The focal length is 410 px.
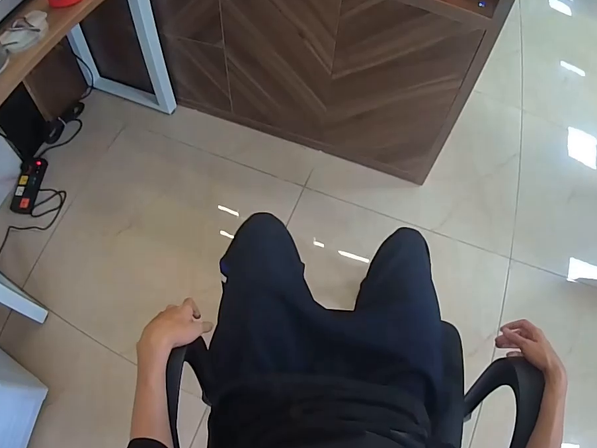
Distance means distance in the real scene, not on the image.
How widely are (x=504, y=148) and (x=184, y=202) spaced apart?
4.266 feet

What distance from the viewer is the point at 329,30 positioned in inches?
40.04

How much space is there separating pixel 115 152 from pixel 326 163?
0.843 meters

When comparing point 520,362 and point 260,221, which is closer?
point 520,362

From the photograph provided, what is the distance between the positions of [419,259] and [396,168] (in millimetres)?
702

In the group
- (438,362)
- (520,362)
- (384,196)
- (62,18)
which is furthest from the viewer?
(384,196)

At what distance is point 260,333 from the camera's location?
0.627 meters

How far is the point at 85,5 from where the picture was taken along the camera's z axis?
78.9 centimetres

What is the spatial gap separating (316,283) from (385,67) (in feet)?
2.181

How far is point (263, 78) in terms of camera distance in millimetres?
1275

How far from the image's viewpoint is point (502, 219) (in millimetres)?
1406

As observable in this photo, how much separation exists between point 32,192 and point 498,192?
1.852 meters

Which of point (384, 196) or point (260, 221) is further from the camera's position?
point (384, 196)

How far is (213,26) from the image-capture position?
116.5 centimetres

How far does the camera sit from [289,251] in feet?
2.584

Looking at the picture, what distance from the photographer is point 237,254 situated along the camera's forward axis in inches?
30.63

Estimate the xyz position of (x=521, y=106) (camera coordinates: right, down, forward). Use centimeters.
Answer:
(107.1, -55.3, 167.8)

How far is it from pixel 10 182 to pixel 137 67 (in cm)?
91.1

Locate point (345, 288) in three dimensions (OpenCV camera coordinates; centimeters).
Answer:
(14.3, 19.9, 123.5)

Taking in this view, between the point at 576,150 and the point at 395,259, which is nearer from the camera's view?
the point at 395,259

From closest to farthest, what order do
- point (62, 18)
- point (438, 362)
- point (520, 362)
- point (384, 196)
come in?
point (520, 362)
point (438, 362)
point (62, 18)
point (384, 196)

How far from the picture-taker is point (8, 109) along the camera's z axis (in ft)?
4.155

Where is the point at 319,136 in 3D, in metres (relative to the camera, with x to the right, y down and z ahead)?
(0.073, -0.313, 1.424)
